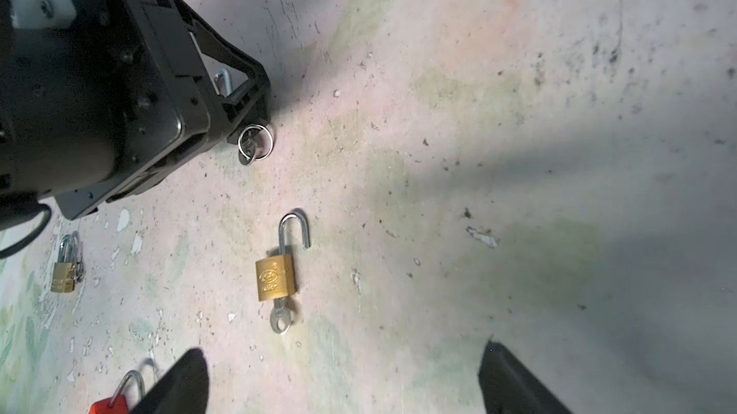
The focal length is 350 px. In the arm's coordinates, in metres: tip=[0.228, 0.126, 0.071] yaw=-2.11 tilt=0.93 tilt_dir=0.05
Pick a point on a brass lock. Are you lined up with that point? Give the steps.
Brass lock: at (275, 278)
Where the gripper would land if it went straight down: (424, 331)
Gap right in the picture ~ -0.075 m
Gap up in the picture ~ 0.018 m
Picture right, in the arm's axes = (cos(yaw), sin(yaw)) = (cos(-2.11), sin(-2.11)) = (-0.513, -0.858)
Picture up, in the arm's axes = (-sin(yaw), cos(yaw)) = (0.858, -0.513)
Move = gap right * picture right + gap up * picture up = -0.075 * (-0.513, -0.858) + 0.018 * (0.858, -0.513) = (0.054, 0.055) m
Goal = tip + move = (0.228, 0.126) + (0.054, 0.055) = (0.282, 0.181) m
Distance to move = sqrt(0.054**2 + 0.055**2) = 0.077 m
Lined up (within 0.02 m)? 0.077 >= 0.02, so no
